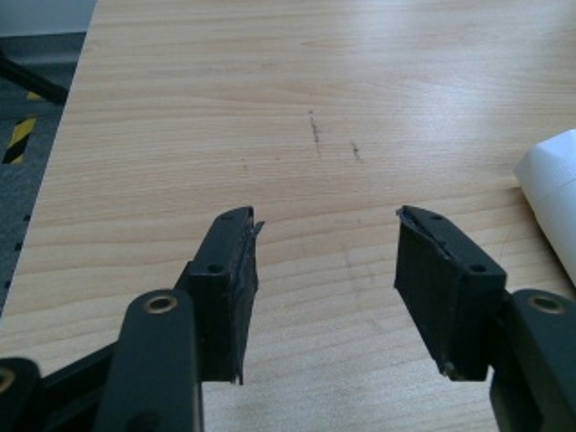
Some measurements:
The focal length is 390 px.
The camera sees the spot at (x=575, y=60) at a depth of 11.3in.
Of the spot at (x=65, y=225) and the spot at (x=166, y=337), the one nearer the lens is the spot at (x=166, y=337).
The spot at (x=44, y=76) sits 46.3in from the camera.
